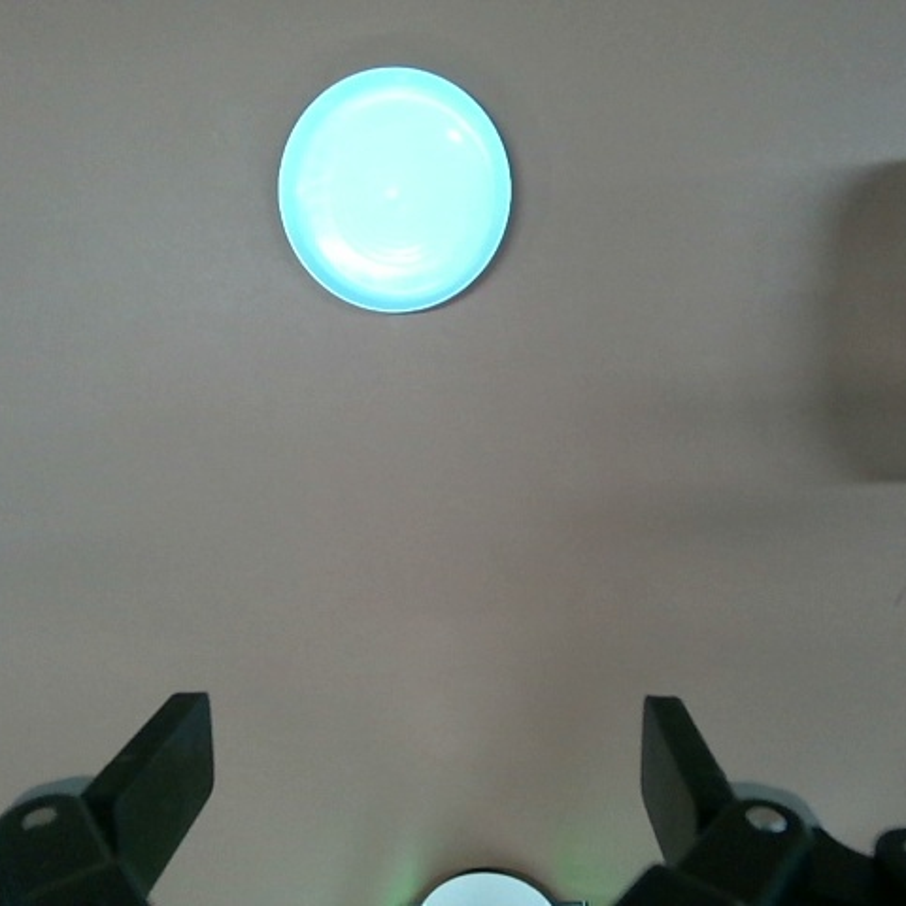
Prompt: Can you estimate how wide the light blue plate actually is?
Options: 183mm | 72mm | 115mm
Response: 183mm

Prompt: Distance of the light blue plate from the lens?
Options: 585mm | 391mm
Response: 585mm

